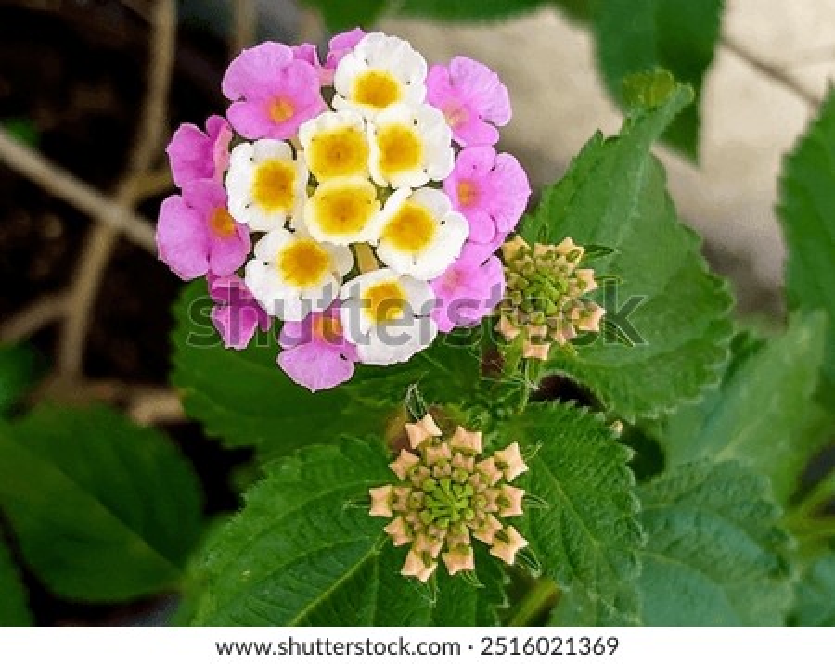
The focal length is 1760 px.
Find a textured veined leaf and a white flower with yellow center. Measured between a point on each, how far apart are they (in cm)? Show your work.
Textured veined leaf: pixel (713, 549), depth ~ 22.4 cm
White flower with yellow center: pixel (295, 273), depth ~ 17.6 cm
Gap across the image ~ 6.0 cm
Depth gap = 22.4 - 17.6 = 4.8 cm
Straight-line distance = sqrt(gap across the image**2 + depth gap**2) = sqrt(6.0**2 + 4.8**2) = 7.7 cm
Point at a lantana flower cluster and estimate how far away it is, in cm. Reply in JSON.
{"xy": [344, 201], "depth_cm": 17.3}
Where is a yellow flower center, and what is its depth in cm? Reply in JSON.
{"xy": [344, 206], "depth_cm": 17.3}
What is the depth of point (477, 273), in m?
0.18
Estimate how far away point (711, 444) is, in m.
0.24
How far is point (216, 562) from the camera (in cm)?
19.0
